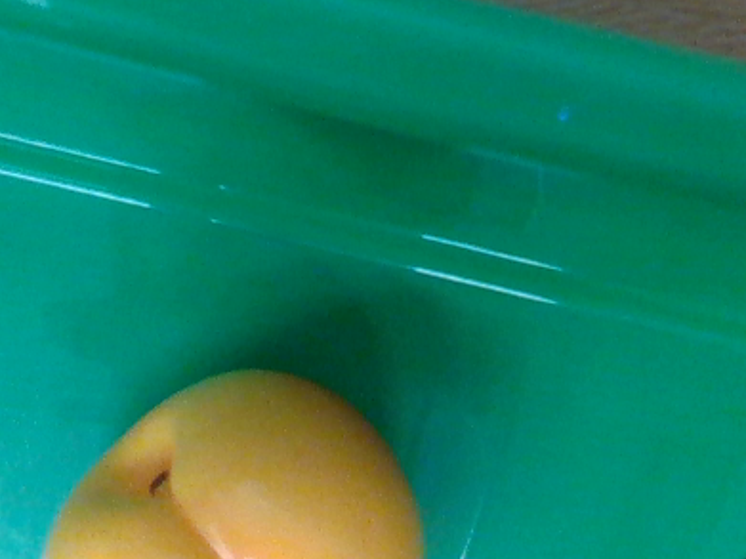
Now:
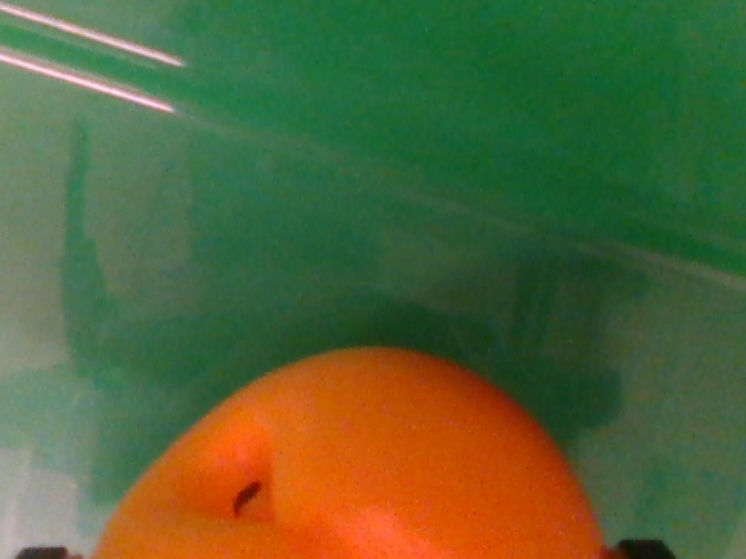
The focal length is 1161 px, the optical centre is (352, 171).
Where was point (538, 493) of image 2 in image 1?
[360, 459]
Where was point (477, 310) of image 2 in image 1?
[340, 327]
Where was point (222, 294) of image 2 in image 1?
[146, 330]
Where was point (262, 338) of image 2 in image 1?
[178, 360]
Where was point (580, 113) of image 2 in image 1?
[407, 175]
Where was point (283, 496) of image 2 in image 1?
[180, 475]
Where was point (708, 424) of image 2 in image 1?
[520, 401]
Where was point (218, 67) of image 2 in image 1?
[131, 159]
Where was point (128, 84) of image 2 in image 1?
[64, 177]
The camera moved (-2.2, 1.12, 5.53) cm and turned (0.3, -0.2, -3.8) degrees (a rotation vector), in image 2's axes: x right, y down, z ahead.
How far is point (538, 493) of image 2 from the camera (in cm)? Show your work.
In image 1: (360, 459)
Lens distortion: small
With the camera's turn undone = (360, 459) rotated by (-0.3, 0.2, 3.8) degrees = (345, 465)
Shift in x = 345 - 538 = -193 px
Pixels from centre = 345 - 352 = -7 px
Depth = (focal length · move right - pixels from centre · move ahead) / shift = (1161 · (-2.2) - (-7) · 5.53) / (-193) = (-2554.2 - (-38.71)) / (-193) = -2515.49 / (-193) = 13.0 cm
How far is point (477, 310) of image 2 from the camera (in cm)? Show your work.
In image 1: (340, 327)
Lens distortion: small
With the camera's turn undone = (340, 327) rotated by (-0.3, 0.2, 3.8) degrees = (334, 332)
Shift in x = 334 - 477 = -143 px
Pixels from centre = 334 - 352 = -18 px
Depth = (focal length · move right - pixels from centre · move ahead) / shift = (1161 · (-2.2) - (-18) · 5.53) / (-143) = (-2554.2 - (-99.54)) / (-143) = -2454.66 / (-143) = 17.2 cm
